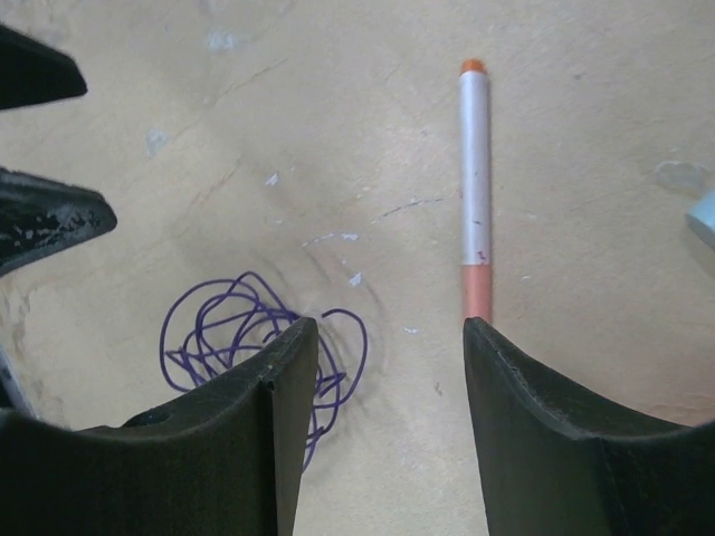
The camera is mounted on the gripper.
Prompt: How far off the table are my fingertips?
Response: about 8.3 centimeters

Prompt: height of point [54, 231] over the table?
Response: about 13.1 centimeters

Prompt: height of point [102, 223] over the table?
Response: about 12.2 centimeters

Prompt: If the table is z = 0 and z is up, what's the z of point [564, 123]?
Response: about 0.0 centimeters

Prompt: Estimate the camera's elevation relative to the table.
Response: about 22.5 centimeters

